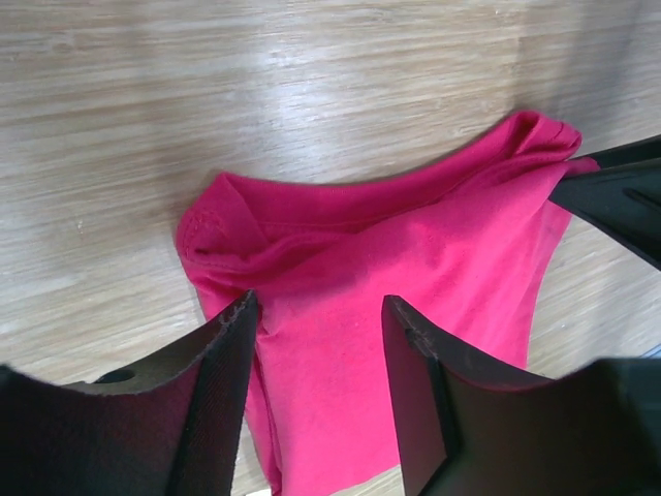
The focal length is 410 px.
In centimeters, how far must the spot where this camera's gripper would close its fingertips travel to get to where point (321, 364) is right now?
5.5

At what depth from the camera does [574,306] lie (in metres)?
0.377

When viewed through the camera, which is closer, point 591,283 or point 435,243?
point 435,243

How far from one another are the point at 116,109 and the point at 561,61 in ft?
0.730

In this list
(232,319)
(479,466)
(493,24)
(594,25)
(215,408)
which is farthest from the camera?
(594,25)

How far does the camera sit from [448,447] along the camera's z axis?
0.228ft

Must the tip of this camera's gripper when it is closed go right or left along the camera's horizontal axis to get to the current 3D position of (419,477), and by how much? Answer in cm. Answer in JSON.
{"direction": "right", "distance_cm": 2.3}

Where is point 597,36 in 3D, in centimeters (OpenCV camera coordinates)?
(14.8, -11.9, 22.3)

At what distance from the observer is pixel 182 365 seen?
0.082 m

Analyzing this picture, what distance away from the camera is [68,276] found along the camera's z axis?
6.00 inches

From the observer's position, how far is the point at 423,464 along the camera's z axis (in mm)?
86

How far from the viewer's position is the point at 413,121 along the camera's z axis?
0.193 metres

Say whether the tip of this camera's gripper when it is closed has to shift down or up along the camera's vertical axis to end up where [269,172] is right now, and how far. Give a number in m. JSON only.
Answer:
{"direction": "up", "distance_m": 0.051}

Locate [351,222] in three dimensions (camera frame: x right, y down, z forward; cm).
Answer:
(1.0, -1.3, 19.7)

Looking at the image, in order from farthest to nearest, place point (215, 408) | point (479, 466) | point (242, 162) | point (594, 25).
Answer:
point (594, 25) > point (242, 162) > point (215, 408) > point (479, 466)

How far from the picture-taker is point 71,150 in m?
0.134

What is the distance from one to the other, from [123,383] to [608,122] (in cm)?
31.4

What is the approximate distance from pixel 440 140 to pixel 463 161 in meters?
0.020

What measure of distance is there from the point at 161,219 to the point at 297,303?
0.063 meters

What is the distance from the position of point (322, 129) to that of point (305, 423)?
14.4 centimetres

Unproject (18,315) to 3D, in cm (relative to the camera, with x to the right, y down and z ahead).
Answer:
(-11.7, 2.5, 15.0)

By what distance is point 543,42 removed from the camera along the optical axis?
0.680 ft

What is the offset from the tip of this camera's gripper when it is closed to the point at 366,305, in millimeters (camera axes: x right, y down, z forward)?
(19, 7, 34)

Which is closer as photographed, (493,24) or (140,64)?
(140,64)

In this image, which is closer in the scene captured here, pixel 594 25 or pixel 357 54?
pixel 357 54

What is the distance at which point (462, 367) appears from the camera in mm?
80
